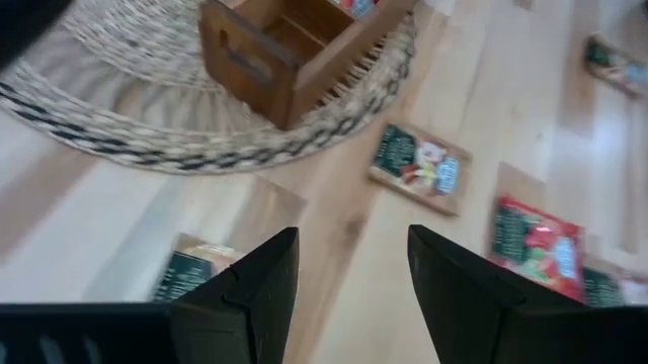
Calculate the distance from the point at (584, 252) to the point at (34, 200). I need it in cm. about 38.8 centimeters
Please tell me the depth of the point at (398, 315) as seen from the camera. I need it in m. about 0.210 meters
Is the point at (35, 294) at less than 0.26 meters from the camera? yep
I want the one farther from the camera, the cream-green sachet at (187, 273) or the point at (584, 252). the point at (584, 252)
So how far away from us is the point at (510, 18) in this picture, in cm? about 36.4 centimeters
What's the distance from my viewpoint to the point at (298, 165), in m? about 0.236 meters
